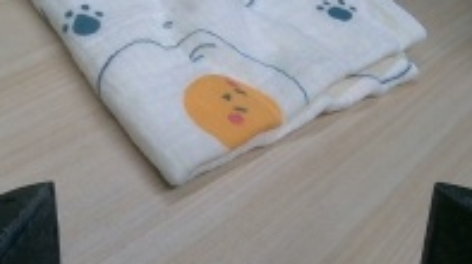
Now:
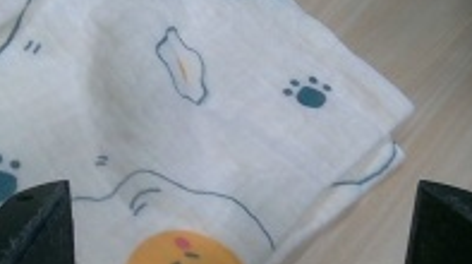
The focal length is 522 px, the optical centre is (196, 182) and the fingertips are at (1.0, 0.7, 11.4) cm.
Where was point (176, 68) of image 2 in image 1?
out of view
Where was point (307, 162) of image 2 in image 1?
[337, 51]
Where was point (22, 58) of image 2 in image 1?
out of view
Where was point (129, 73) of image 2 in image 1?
out of view
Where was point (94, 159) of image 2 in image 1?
[162, 22]
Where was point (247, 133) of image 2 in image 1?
[287, 28]
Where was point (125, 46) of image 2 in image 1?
out of view
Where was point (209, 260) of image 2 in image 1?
[254, 99]
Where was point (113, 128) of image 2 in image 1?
[178, 4]
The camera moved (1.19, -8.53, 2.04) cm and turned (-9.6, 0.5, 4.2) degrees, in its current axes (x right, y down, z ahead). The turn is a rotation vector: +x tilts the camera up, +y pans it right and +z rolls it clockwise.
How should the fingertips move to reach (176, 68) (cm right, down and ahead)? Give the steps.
Same point in image 1: out of view, so can't triangulate
Depth by eye ~ 18.1 cm
Right of the camera = (x - centre x) * depth / focal length = (176 - 196) * 18.1 / 522 = -0.7 cm
Down from the camera = (y - centre y) * depth / focal length = (68 - 182) * 18.1 / 522 = -4.0 cm
Offset = (right, down, depth) - fingertips = (-0.7, -4.0, 18.1) - (1.0, 0.7, 11.4) = (-1.7, -4.7, 6.7) cm
Between the fingers? no
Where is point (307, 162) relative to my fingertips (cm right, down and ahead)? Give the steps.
Same point in image 1: (337, 51)
Lens distortion: small
Without the rotation = (337, 51) rotated by (9.6, -0.5, -4.2) degrees = (327, -57)
Shift in y = -57 - 162 = -219 px
Pixels from centre = -57 - 182 = -239 px
Depth = (focal length * move down - pixels from centre * move ahead) / shift = (522 * (-8.53) - (-239) * 2.04) / (-219) = (-4452.66 - (-487.56)) / (-219) = -3965.1 / (-219) = 18.1 cm
Right of the camera = (x - centre x) * depth / focal length = (307 - 196) * 18.1 / 522 = 3.8 cm
Down from the camera = (y - centre y) * depth / focal length = (162 - 182) * 18.1 / 522 = -0.7 cm
Offset = (right, down, depth) - fingertips = (3.8, -0.7, 18.1) - (1.0, 0.7, 11.4) = (2.8, -1.4, 6.7) cm
Between the fingers? no
